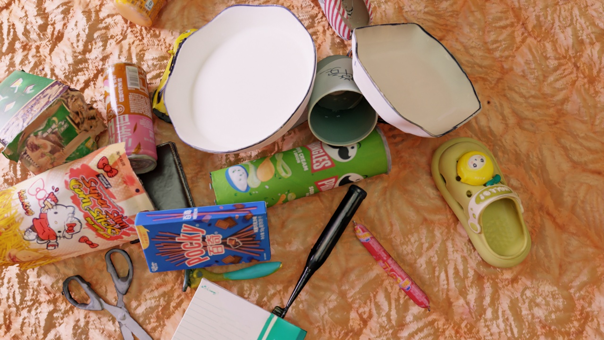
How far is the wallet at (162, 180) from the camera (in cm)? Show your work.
Edges: (158, 144), (178, 208)
Physical size across the view ≈ 9.2 cm
Apparent size = sqrt((178 - 158)^2 + (208 - 144)^2) = 67 px
Focal length ≈ 430 px
Distance from the camera = focal length * physical size / apparent size = 430 * 9.2 / 67 = 59.0 cm
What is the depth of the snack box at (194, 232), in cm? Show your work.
Edges: (140, 242), (268, 231)
Physical size across the view ≈ 16.2 cm
Apparent size = sqrt((268 - 140)^2 + (242 - 231)^2) = 128 px
Distance from the camera = focal length * physical size / apparent size = 430 * 16.2 / 128 = 54.4 cm
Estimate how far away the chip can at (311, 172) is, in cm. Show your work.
Edges: (215, 196), (389, 146)
Physical size across the view ≈ 24.2 cm
Apparent size = sqrt((389 - 215)^2 + (196 - 146)^2) = 181 px
Distance from the camera = focal length * physical size / apparent size = 430 * 24.2 / 181 = 57.5 cm
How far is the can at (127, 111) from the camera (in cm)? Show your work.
Edges: (122, 62), (136, 174)
Physical size across the view ≈ 15.3 cm
Apparent size = sqrt((136 - 122)^2 + (174 - 62)^2) = 113 px
Distance from the camera = focal length * physical size / apparent size = 430 * 15.3 / 113 = 58.2 cm
